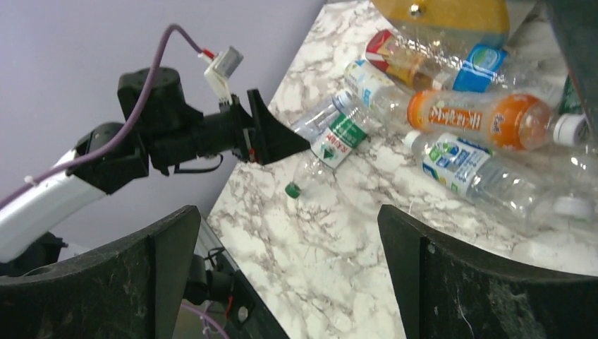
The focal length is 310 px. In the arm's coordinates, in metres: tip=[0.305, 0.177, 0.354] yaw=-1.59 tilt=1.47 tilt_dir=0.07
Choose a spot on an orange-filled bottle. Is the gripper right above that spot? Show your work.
Orange-filled bottle: pixel (511, 121)
Going straight down, the gripper lands at: (484, 296)
Gap right in the picture ≈ 0.100 m
Gap up in the picture ≈ 0.151 m
Picture right, in the arm's axes = (cos(yaw), sin(yaw)) = (cos(-1.59), sin(-1.59)) = (-0.019, -1.000)
Picture up, in the arm's axes = (-sin(yaw), cos(yaw)) = (1.000, -0.019)
Move = gap right × picture right + gap up × picture up = 0.100 × (-0.019, -1.000) + 0.151 × (1.000, -0.019) = (0.149, -0.103) m
New position = tip + move = (0.305, 0.177) + (0.149, -0.103) = (0.454, 0.074) m
Distance to move = √(0.149² + (-0.103)²) = 0.181 m
Lined up (within 0.02 m)? 0.181 ≥ 0.02, so no
